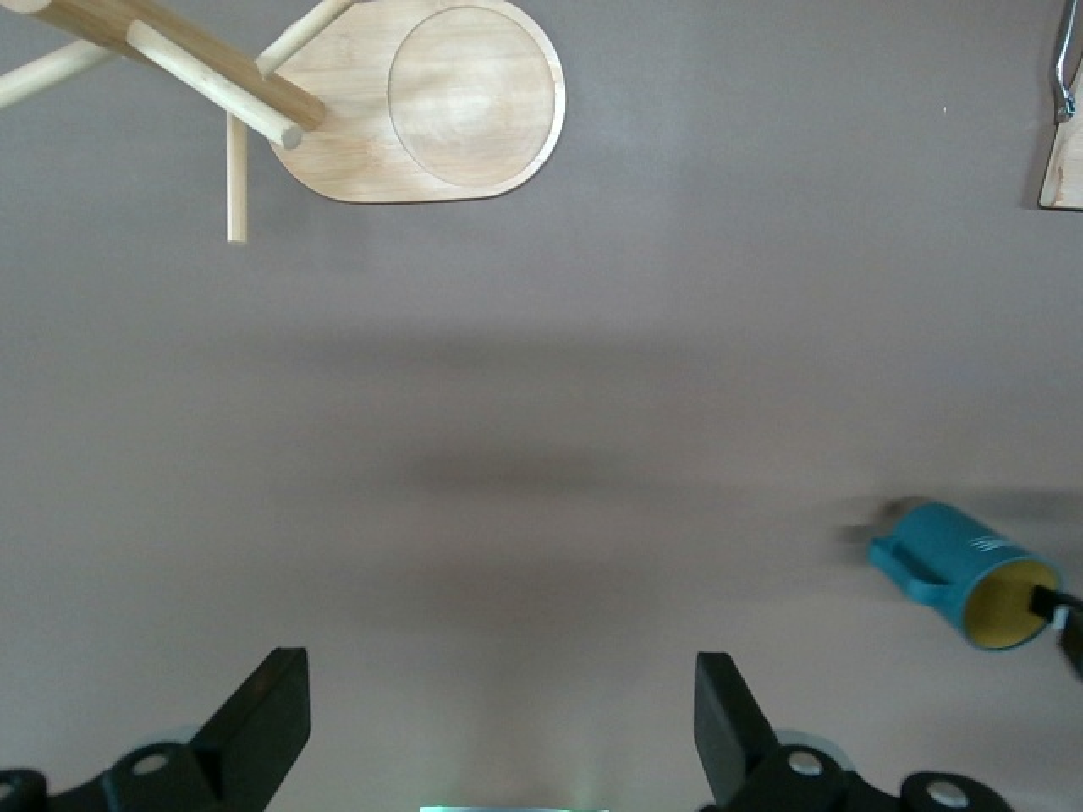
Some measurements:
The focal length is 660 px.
For the cup, the width is 7.4 cm.
As the crow flies, the cup located at (965, 567) to the rack located at (425, 102) is 51.0 cm.
